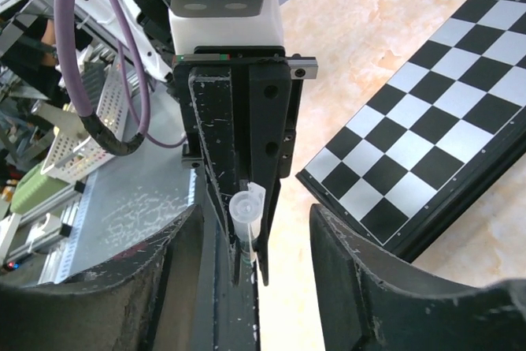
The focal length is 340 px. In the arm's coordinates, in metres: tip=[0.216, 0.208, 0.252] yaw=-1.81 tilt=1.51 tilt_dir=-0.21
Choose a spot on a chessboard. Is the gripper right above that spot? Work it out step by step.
Chessboard: pixel (501, 71)
Spot straight below the gripper: (393, 308)
Offset right in the image ≈ 0.154 m
Offset up in the image ≈ 0.198 m
Image right, in the arm's axes = (cos(yaw), sin(yaw)) = (cos(-1.81), sin(-1.81)) = (-0.237, -0.972)
Image up, in the arm's axes = (-sin(yaw), cos(yaw)) = (0.972, -0.237)
Move = offset right · image right + offset up · image up = 0.154 · (-0.237, -0.972) + 0.198 · (0.972, -0.237) = (0.156, -0.197) m
New position = tip + move = (0.216, 0.208) + (0.156, -0.197) = (0.372, 0.011) m
Length of the move = √(0.156² + (-0.197)²) = 0.251 m
Lined up (within 0.02 m)? 0.251 ≥ 0.02, so no
